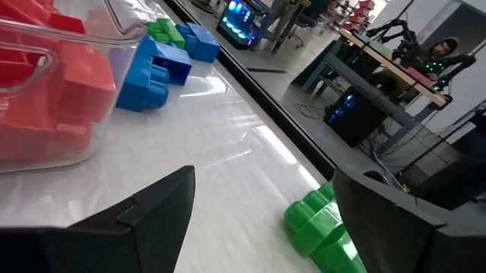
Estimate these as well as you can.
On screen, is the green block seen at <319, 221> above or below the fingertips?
below
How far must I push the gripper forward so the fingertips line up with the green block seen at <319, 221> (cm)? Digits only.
7.8
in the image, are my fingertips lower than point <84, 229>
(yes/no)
no
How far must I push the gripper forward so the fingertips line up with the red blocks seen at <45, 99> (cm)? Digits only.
3.6
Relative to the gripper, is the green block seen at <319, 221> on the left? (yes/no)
no
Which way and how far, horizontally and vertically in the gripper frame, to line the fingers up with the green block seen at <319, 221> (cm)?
5.7 right, 9.0 down
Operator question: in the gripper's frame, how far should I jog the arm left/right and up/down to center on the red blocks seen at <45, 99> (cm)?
11.9 left, 2.7 up
